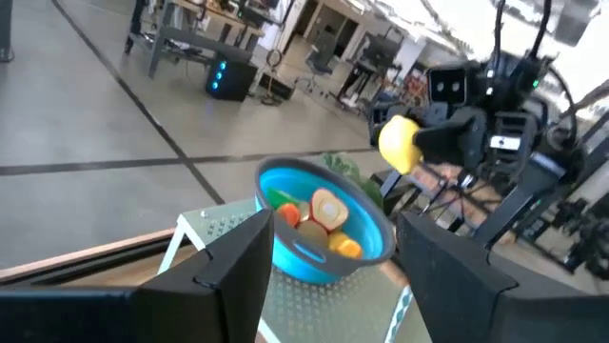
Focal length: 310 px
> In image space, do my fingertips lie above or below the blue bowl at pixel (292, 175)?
Below.
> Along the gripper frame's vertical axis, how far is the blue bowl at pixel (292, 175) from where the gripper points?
Down 10.0 cm.
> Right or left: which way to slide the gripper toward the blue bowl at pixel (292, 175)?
Left.
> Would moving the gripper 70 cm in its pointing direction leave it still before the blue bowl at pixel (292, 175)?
No.
